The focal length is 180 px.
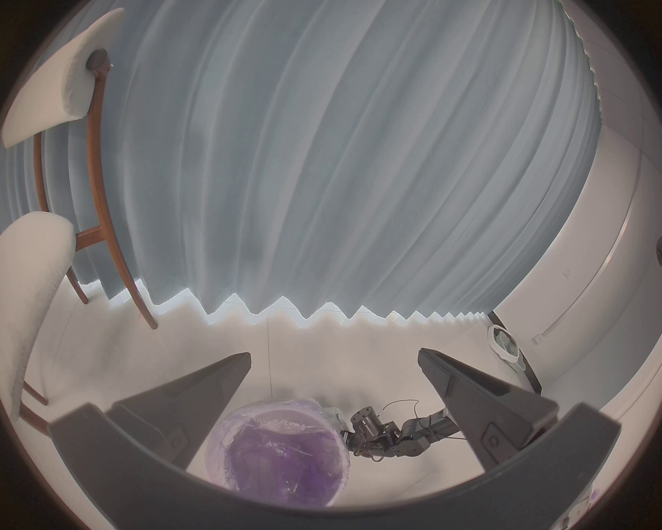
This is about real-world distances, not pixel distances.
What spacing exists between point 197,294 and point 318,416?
0.525 m

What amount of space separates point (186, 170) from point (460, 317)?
6.199ft

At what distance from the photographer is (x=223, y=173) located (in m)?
0.313

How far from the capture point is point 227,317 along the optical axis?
59.1 cm

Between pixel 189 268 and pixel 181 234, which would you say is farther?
pixel 189 268

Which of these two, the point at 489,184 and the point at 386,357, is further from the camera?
the point at 386,357

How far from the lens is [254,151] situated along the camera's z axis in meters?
0.350

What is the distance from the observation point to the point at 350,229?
0.479m

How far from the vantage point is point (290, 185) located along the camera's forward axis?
352mm

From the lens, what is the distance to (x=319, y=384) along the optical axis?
549 mm

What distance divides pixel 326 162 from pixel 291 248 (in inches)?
10.47

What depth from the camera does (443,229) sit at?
593mm

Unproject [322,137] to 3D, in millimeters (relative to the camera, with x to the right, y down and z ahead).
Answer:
(-21, -276, 334)

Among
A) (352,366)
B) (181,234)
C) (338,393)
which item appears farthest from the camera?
(352,366)

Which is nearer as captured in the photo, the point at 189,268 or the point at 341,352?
the point at 189,268

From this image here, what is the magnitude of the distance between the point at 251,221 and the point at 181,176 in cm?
22.3

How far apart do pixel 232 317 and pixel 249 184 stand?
18.71 inches

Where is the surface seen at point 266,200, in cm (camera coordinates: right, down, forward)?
(-15.6, -15.7, 39.6)

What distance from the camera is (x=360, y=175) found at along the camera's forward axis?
0.419 m

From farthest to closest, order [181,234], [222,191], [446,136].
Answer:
1. [181,234]
2. [446,136]
3. [222,191]

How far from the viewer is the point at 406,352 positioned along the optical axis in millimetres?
812

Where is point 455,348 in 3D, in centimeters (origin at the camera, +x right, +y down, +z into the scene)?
(82.0, 54.8, 97.3)

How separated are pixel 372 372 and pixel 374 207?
631 millimetres
